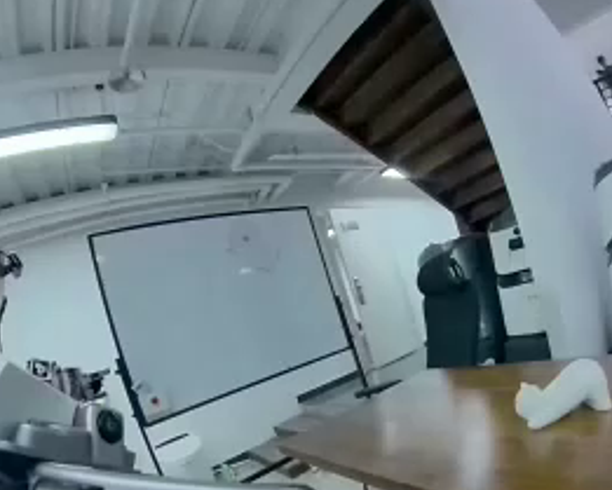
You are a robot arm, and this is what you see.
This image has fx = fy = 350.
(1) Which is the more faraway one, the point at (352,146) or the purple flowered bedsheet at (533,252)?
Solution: No purple flowered bedsheet visible.
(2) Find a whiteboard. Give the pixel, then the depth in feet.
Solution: (221,310), 4.8 ft
